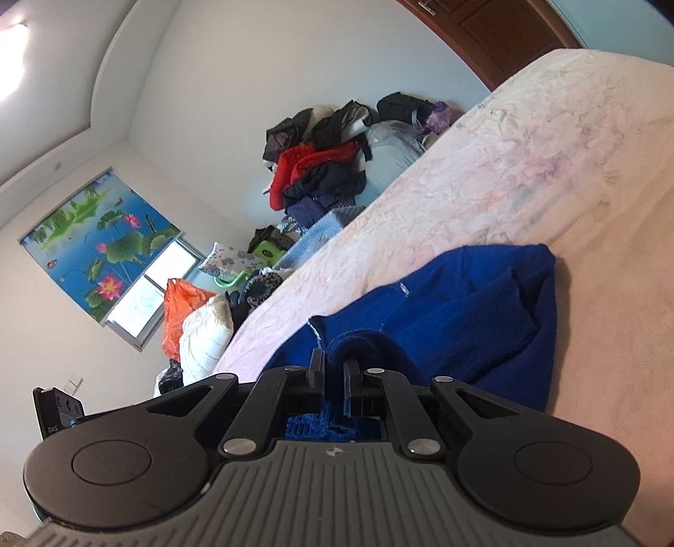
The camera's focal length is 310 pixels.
Give the 3D distance separating the spot at pixel (x=205, y=71) and the spot at pixel (x=72, y=284). A rough figure will do.
2.1 meters
depth from camera for the spot at pixel (x=127, y=176)
A rough figure will do.
2.6 meters
How far is the spot at pixel (x=326, y=110) from where the picture was taken? A rough figure will do.
2.1 meters
